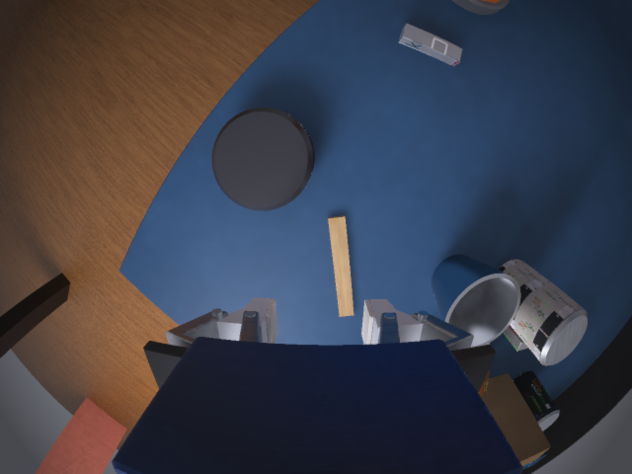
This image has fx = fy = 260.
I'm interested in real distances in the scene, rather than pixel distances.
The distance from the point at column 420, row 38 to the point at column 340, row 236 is 7.9 inches.
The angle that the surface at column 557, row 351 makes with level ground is 0 deg.
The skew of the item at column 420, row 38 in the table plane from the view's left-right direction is 16 deg.
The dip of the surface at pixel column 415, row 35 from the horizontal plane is 1 deg.
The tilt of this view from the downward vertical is 20 deg.
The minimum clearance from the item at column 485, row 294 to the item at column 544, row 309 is 0.3 inches.
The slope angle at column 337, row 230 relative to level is 0 deg.
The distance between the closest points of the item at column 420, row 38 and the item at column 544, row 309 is 8.7 inches.
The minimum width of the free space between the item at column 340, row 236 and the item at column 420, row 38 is 6.9 inches.
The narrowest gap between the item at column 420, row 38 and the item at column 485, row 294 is 7.4 inches.
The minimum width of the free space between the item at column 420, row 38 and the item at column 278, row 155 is 4.8 inches.
